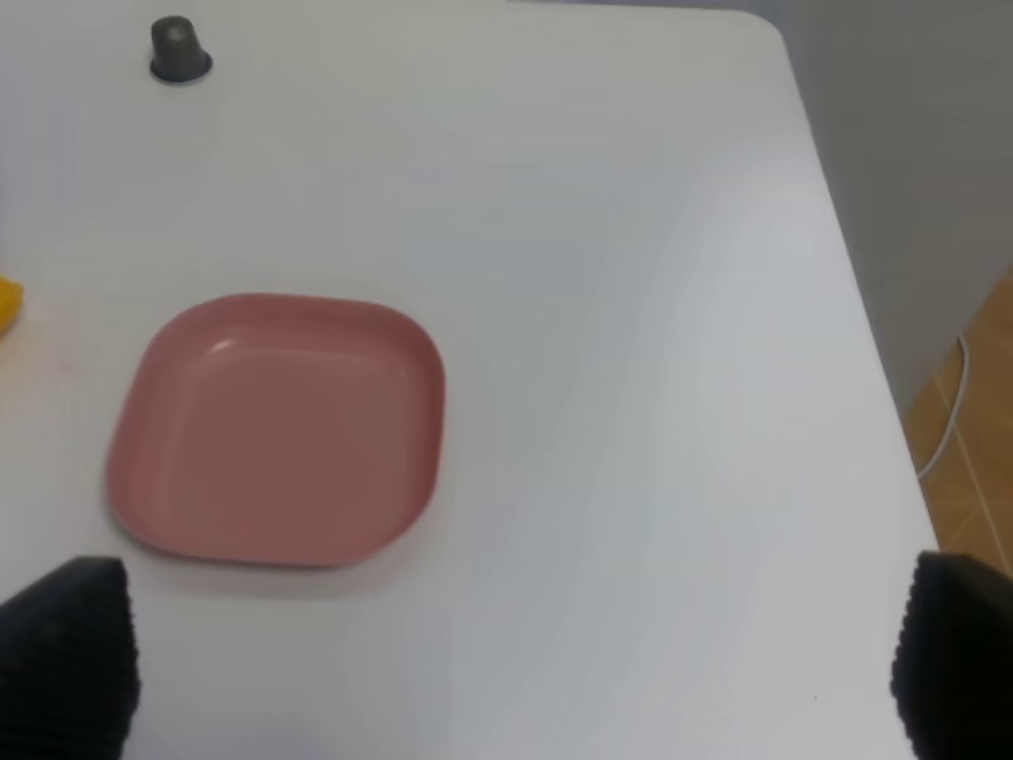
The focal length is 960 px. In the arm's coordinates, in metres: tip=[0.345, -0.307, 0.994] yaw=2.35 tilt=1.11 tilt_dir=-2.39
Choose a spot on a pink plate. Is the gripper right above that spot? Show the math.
Pink plate: at (279, 426)
Where the gripper would land: below the picture
Error right in the picture ≈ -0.083 m
Error up in the picture ≈ 0.211 m
Picture right, in the arm's axes = (cos(yaw), sin(yaw)) = (cos(2.35), sin(2.35)) = (-0.703, 0.711)
Picture up, in the arm's axes = (-sin(yaw), cos(yaw)) = (-0.711, -0.703)
Move = error right × picture right + error up × picture up = -0.083 × (-0.703, 0.711) + 0.211 × (-0.711, -0.703) = (-0.092, -0.207) m
Target = tip + move = (0.345, -0.307) + (-0.092, -0.207) = (0.253, -0.514) m
Distance to move = √((-0.092)² + (-0.207)²) = 0.227 m
Lined up (within 0.02 m)? 0.227 ≥ 0.02, so no
